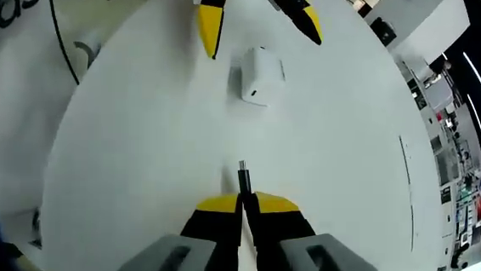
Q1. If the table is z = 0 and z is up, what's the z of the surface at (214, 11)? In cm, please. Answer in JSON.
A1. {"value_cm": 6}

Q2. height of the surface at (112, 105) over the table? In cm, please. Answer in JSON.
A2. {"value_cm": 0}

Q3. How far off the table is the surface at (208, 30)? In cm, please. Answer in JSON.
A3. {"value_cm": 5}

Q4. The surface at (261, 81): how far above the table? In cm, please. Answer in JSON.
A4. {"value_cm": 3}

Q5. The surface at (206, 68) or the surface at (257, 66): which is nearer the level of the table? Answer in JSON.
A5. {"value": "surface at (206, 68)"}

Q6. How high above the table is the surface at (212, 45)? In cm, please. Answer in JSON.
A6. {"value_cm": 4}

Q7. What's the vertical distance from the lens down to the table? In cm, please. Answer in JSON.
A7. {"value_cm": 14}

